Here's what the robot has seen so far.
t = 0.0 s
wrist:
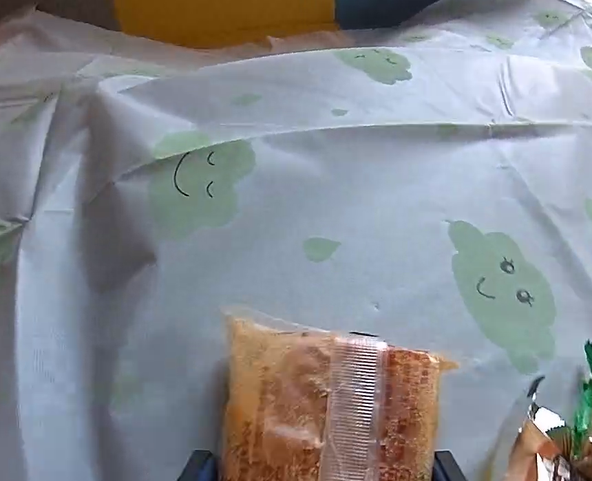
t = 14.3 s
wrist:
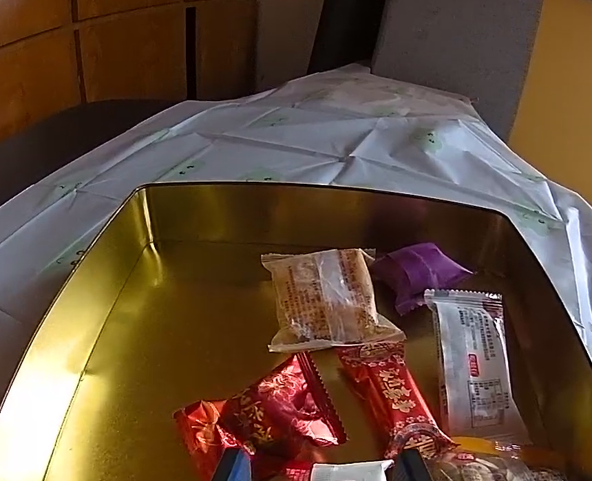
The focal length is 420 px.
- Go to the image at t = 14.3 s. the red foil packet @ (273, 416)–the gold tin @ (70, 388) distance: 12.1 cm.
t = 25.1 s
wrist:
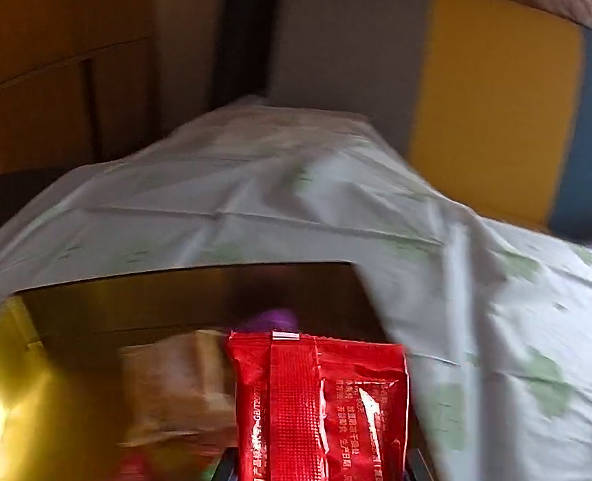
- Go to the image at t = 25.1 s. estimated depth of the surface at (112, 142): 120.3 cm.
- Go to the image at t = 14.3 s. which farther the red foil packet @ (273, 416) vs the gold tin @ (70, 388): The gold tin.
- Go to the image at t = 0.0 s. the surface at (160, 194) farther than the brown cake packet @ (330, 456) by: 7.4 cm.
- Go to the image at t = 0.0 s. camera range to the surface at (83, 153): 19.8 cm.
